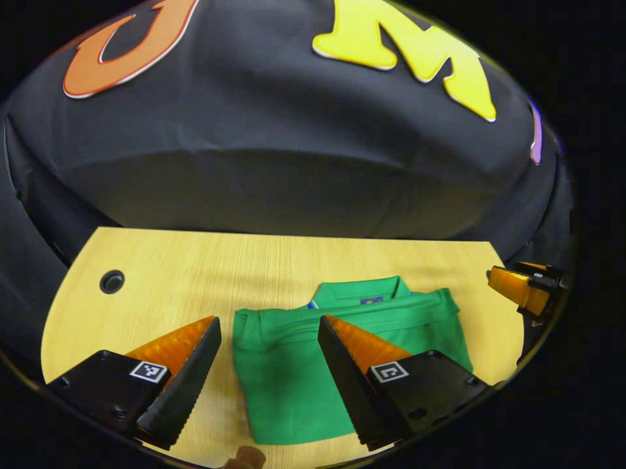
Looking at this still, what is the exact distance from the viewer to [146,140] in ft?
0.572

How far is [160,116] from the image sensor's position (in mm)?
157

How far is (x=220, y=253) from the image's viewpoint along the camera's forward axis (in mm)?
321

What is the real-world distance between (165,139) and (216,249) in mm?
218

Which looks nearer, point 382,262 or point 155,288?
point 155,288

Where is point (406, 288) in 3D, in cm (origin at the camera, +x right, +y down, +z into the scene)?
(16.0, 9.9, 31.5)

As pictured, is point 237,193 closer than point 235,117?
No

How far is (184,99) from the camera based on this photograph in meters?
0.151

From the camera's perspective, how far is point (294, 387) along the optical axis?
0.177m

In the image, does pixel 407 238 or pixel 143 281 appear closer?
pixel 143 281

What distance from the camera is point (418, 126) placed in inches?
8.22

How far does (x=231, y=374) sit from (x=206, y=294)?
13.7cm

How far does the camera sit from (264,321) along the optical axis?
9.17 inches

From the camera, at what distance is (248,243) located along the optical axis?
0.348 m

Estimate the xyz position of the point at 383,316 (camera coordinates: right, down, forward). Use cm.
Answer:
(10.3, 12.7, 26.0)

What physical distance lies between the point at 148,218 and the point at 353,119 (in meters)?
0.369

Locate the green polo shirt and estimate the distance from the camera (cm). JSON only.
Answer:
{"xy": [302, 378], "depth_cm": 18.7}

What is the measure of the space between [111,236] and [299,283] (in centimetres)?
40.9

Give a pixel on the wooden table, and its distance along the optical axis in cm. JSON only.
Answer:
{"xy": [172, 286], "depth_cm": 25.3}
